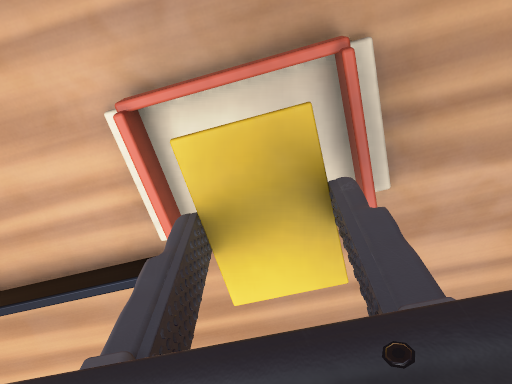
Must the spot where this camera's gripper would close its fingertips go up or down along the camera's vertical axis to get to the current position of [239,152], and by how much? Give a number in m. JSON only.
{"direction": "up", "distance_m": 0.025}

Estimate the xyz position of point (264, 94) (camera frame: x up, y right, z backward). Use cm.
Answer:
(6.0, 0.5, -22.0)

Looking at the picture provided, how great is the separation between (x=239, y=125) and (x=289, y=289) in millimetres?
80

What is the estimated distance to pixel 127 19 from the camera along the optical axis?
208mm

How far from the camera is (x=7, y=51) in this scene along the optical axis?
0.711 ft

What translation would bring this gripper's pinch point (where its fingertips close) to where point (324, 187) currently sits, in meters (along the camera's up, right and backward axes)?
(0.012, 0.022, 0.009)

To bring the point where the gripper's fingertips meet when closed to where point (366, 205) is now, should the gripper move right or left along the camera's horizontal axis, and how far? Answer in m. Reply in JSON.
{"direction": "right", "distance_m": 0.032}

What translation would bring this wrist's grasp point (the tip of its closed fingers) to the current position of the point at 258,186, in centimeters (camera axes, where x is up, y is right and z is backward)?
(1.3, -0.4, 0.9)

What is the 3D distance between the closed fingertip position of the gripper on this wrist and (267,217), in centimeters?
0.3

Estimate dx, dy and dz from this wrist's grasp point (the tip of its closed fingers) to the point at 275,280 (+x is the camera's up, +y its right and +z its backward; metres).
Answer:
(-0.030, 0.004, -0.011)

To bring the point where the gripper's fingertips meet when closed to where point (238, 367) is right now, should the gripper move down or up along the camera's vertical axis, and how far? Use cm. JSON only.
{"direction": "down", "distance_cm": 1.9}

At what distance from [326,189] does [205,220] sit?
0.169 feet

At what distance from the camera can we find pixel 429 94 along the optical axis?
22.4cm

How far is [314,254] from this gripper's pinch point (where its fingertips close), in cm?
2.7

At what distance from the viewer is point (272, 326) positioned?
0.310 metres

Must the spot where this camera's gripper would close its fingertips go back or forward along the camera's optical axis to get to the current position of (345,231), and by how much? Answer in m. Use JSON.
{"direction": "back", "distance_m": 0.039}

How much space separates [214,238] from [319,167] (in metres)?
0.054

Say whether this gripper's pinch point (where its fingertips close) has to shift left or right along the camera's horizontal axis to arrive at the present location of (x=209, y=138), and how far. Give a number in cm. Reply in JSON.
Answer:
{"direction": "left", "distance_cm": 2.2}

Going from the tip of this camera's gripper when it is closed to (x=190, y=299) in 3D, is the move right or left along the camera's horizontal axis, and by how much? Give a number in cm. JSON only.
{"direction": "left", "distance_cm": 2.7}

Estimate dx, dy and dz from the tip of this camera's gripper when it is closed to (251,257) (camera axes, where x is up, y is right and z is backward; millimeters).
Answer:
(-19, -7, -6)
